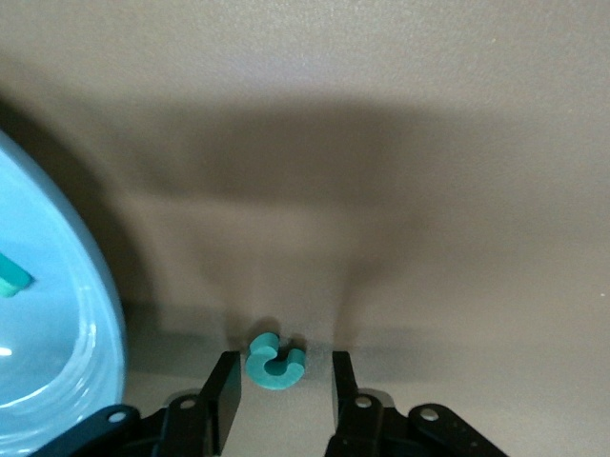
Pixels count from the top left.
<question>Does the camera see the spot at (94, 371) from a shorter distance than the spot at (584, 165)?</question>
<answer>Nope.</answer>
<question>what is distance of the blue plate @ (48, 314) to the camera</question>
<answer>14.6 cm.</answer>
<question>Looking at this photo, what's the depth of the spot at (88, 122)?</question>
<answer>12.0 cm.</answer>
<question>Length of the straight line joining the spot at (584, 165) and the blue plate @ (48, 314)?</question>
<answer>20.7 cm.</answer>
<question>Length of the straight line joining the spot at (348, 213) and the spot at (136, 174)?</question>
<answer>7.5 cm.</answer>
